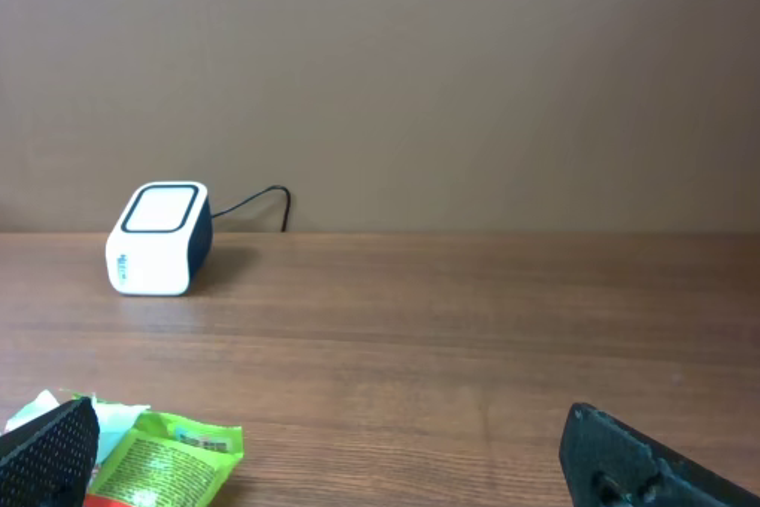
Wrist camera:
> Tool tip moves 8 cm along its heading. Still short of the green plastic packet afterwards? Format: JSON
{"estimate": true}
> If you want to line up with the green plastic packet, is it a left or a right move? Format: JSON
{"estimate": "left"}
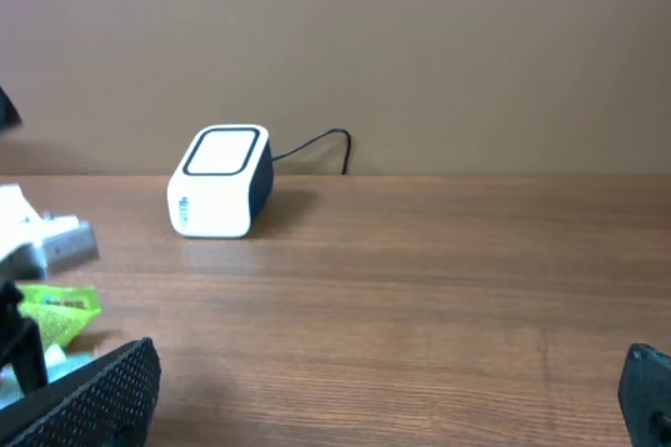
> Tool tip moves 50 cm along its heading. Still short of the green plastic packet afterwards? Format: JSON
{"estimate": false}
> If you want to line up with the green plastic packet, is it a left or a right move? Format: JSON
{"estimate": "left"}
